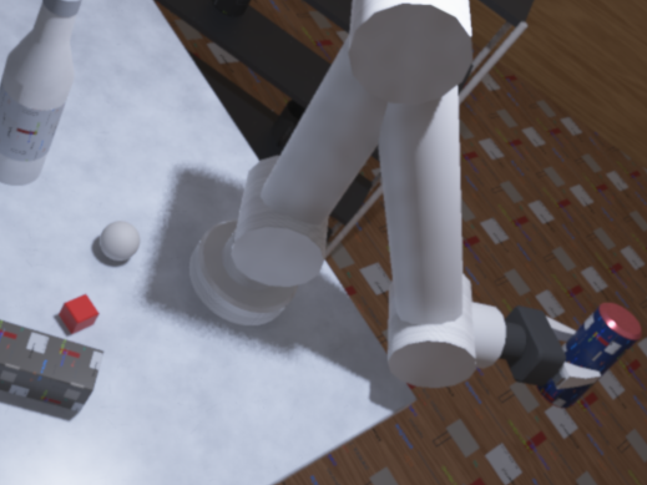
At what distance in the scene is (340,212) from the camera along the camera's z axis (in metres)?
1.74

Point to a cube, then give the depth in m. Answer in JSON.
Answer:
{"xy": [79, 313], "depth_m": 0.706}

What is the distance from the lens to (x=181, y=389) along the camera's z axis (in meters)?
0.74

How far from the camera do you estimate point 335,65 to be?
0.62 metres

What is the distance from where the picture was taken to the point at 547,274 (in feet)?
7.67

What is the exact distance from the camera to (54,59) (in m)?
0.67

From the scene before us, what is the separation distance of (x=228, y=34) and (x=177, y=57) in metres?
0.60

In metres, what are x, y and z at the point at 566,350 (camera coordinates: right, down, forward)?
(0.277, 0.123, 0.901)

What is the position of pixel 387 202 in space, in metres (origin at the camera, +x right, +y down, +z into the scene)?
(0.057, -0.036, 0.696)

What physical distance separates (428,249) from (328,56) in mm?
1837

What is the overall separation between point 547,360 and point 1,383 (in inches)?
21.24

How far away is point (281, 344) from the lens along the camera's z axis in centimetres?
82.7

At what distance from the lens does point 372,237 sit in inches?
81.14

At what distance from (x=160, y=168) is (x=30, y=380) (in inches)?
12.53

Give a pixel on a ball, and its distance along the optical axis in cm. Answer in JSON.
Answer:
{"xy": [120, 241], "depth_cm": 75.8}

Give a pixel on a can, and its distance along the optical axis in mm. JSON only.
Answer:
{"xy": [595, 349], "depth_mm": 871}

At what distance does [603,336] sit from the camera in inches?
33.89
